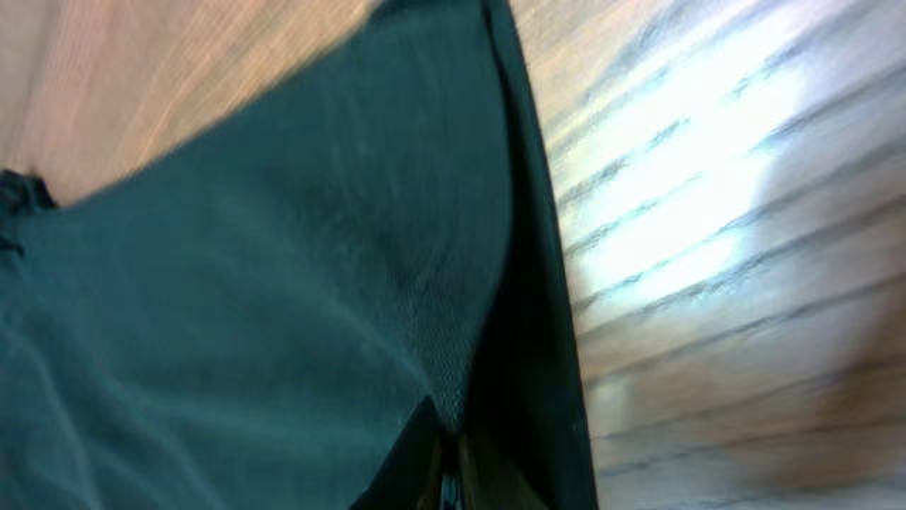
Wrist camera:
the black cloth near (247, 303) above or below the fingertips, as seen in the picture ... above
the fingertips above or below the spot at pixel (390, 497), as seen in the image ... above
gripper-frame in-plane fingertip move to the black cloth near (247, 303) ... 84 millimeters to the left / 27 millimeters down
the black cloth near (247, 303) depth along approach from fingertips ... 91 millimeters
